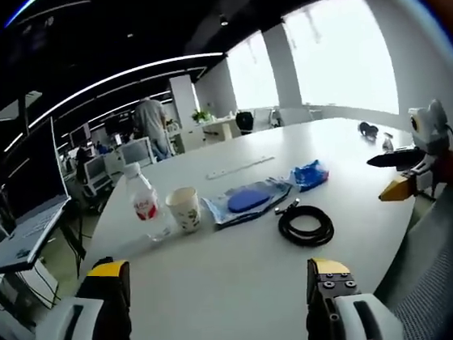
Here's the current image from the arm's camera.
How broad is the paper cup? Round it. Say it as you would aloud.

six centimetres

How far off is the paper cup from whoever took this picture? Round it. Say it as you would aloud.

thirty-three centimetres

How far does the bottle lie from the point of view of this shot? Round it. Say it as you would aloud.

thirty-two centimetres

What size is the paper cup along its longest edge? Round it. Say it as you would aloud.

ten centimetres

